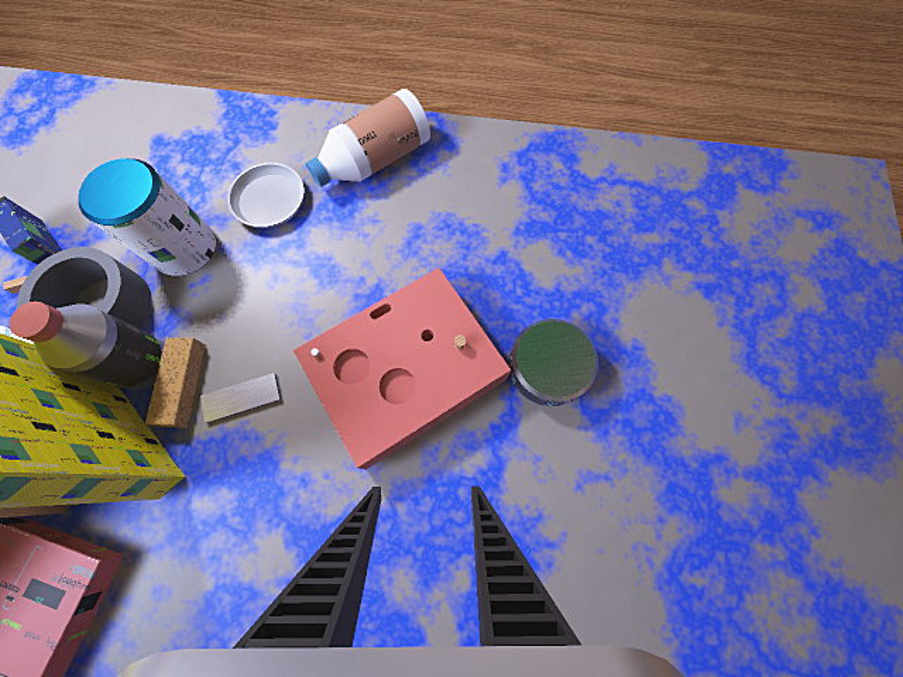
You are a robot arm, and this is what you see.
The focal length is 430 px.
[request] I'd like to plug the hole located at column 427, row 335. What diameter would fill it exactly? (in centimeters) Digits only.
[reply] 1.2
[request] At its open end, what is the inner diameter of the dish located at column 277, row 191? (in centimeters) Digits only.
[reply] 8.4
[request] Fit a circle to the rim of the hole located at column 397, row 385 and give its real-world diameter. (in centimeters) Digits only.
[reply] 3.5
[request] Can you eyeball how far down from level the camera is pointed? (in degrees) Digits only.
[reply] 72
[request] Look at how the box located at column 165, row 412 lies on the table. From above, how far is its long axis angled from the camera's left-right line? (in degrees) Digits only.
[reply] 89
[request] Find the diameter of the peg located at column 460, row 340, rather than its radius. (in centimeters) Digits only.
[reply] 1.1
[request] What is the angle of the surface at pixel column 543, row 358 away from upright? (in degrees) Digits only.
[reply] 90
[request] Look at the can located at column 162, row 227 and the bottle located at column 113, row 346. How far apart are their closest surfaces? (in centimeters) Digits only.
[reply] 7.1
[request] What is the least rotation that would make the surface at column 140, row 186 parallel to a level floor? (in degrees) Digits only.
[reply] 0
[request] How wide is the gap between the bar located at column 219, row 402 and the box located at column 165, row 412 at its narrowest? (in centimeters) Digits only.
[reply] 0.9
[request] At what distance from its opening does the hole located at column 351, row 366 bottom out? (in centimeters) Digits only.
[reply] 0.8
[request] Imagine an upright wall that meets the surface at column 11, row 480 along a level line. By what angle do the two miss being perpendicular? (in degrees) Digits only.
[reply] 90
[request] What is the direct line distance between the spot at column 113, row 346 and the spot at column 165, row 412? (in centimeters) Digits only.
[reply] 7.7
